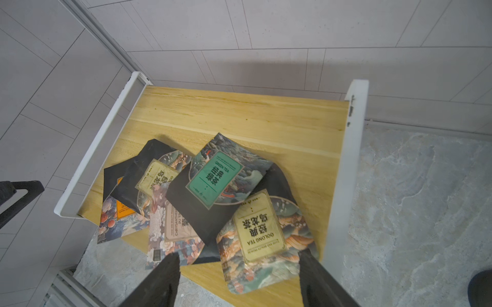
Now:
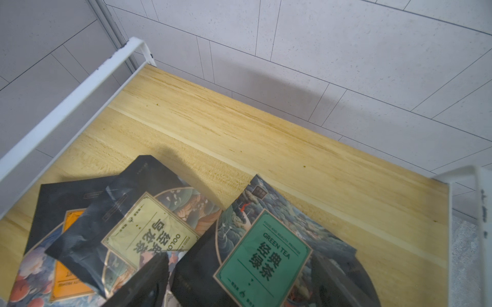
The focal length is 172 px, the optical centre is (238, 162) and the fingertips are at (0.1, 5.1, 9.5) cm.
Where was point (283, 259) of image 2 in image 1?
[224, 173]
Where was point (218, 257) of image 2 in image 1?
[190, 180]
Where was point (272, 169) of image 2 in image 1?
[225, 127]
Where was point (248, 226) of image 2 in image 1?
[207, 160]
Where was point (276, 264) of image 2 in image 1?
[220, 176]
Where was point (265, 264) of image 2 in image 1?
[214, 177]
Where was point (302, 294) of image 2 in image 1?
[233, 188]
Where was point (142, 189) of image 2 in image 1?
[151, 158]
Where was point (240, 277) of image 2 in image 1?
[200, 186]
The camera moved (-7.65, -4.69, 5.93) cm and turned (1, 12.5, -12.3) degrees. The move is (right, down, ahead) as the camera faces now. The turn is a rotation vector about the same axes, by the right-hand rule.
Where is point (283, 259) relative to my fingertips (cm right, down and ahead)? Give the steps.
In image 1: (224, 173)
Lens distortion: small
Corrected for the turn = (224, 173) rotated by (-1, -12.5, 12.3) degrees = (183, 169)
Parallax in x = 183 - 283 = -100 px
Pixels from centre = 183 - 238 = -55 px
Depth = (focal length × move right - pixels from centre × move ahead) / parallax = (172 × (-7.65) - (-55) × 5.93) / (-100) = (-1315.8 - (-326.15)) / (-100) = -989.65 / (-100) = 9.9 cm
Right of the camera ≈ 2.6 cm
Down from the camera ≈ 5.2 cm
Offset = (right, down, depth) - fingertips = (2.6, 5.2, 9.9) - (0.1, 5.1, 9.5) = (2.5, 0.1, 0.4) cm
If I closed now, would that point be between the fingertips? maybe
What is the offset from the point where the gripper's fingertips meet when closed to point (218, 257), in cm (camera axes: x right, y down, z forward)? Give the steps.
In image 1: (190, 180)
Lens distortion: small
Corrected for the turn = (190, 180) rotated by (-1, -12.5, 12.3) degrees = (143, 169)
Parallax in y = 169 - 257 = -88 px
Pixels from centre = 169 - 162 = 7 px
Depth = (focal length × move down - pixels from centre × move ahead) / parallax = (172 × (-4.69) - 7 × 5.93) / (-88) = (-806.68 - 41.51) / (-88) = -848.19 / (-88) = 9.6 cm
Right of the camera ≈ -1.1 cm
Down from the camera ≈ 4.9 cm
Offset = (right, down, depth) - fingertips = (-1.1, 4.9, 9.6) - (0.1, 5.1, 9.5) = (-1.2, -0.2, 0.1) cm
If I closed now, would that point be between the fingertips? yes
